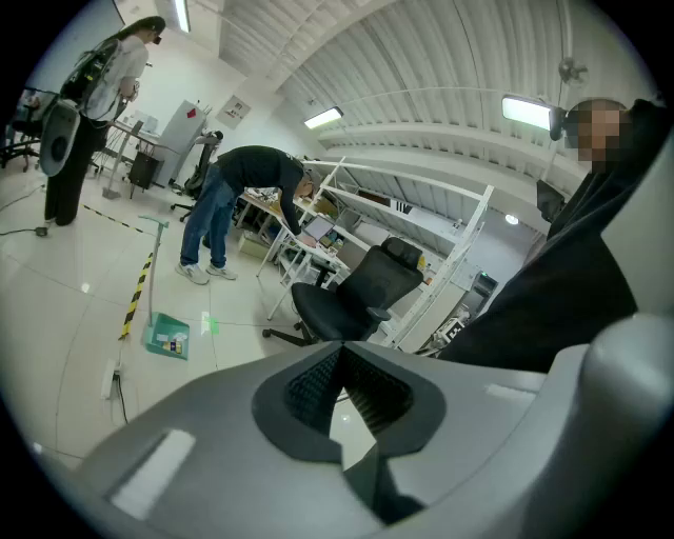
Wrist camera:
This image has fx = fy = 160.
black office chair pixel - (358,300)
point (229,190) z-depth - 0.9 m
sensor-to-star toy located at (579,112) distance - not found
